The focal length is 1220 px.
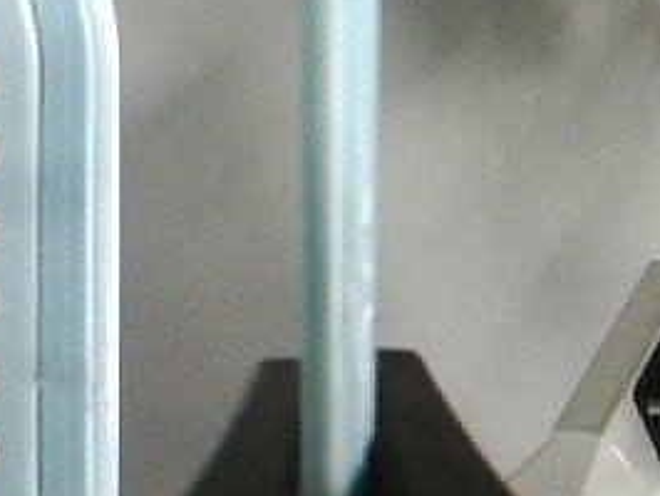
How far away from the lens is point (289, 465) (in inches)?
3.89

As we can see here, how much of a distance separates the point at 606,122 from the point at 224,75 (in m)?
0.922

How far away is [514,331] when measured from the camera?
184.0 cm

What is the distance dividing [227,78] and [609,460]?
0.961 metres

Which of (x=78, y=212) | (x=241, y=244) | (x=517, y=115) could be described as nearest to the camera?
(x=78, y=212)

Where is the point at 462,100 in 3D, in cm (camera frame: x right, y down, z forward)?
(19.6, -21.5, 176.9)

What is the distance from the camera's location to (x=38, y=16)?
0.266 metres

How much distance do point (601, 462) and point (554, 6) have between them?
62.88 inches

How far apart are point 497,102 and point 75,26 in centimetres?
161.0

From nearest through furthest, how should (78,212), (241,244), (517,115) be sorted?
(78,212) → (241,244) → (517,115)

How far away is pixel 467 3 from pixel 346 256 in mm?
1737

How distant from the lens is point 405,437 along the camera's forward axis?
0.100m

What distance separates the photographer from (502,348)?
1815 millimetres

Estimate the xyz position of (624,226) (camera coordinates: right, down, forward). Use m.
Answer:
(0.507, -0.036, 2.102)

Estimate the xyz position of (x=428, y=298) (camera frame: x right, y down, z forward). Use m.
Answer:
(0.136, 0.070, 1.689)

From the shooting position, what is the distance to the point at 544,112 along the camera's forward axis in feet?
6.337

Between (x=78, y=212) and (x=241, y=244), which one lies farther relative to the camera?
(x=241, y=244)

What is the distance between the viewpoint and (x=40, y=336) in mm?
275

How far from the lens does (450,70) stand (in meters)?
1.745

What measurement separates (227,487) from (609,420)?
443 millimetres

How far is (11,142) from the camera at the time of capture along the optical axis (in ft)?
0.889

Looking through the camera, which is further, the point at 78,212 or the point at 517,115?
the point at 517,115

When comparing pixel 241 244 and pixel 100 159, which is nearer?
pixel 100 159
